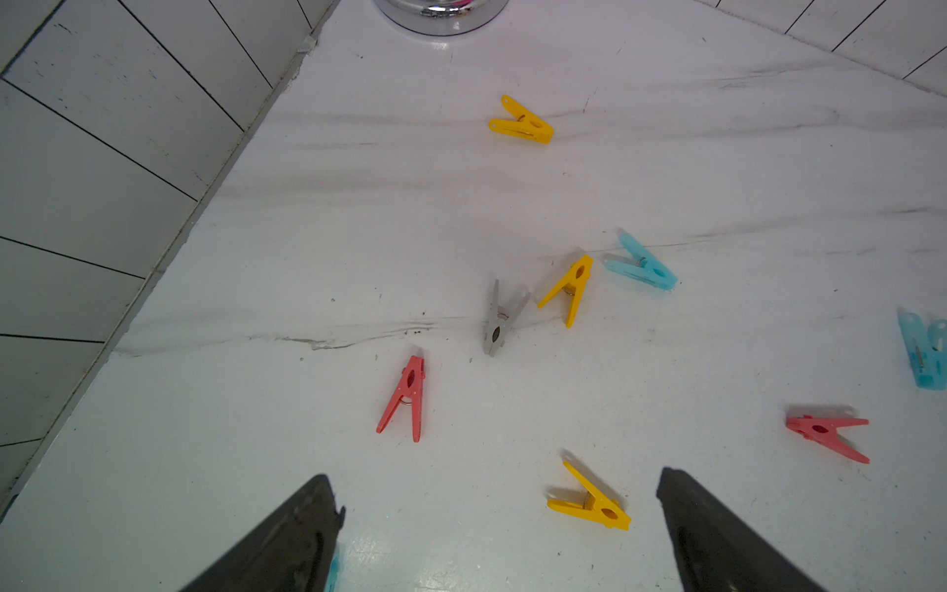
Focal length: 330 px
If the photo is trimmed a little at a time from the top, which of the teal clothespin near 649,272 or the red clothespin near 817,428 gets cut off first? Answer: the teal clothespin
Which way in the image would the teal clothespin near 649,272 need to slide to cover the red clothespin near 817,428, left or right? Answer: right
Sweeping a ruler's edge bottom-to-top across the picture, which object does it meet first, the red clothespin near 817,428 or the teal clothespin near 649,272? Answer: the red clothespin
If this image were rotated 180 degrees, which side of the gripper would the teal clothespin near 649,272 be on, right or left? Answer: left
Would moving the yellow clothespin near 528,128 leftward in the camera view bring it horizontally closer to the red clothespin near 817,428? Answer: no
